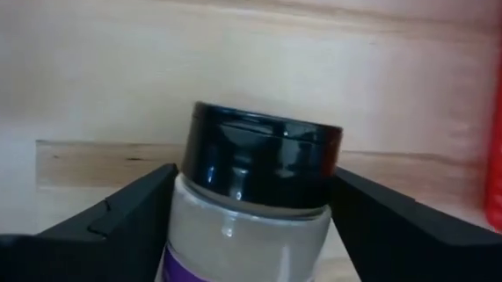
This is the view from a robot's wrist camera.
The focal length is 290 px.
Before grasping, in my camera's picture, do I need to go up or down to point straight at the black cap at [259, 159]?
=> Shift up, then it points at the black cap at [259, 159].
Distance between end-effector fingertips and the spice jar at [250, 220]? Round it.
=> Around 3 cm, I'd say.
